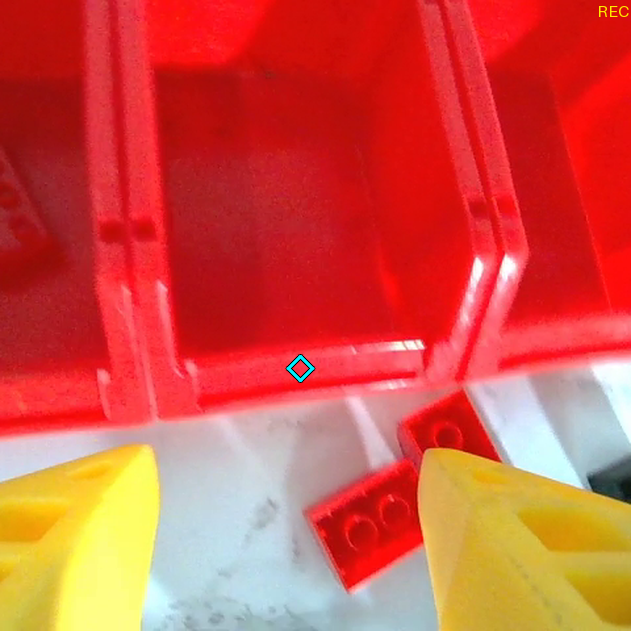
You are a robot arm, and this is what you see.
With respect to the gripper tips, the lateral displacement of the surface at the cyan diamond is 0.3 cm to the right.
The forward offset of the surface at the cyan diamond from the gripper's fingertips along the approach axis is 9.1 cm.
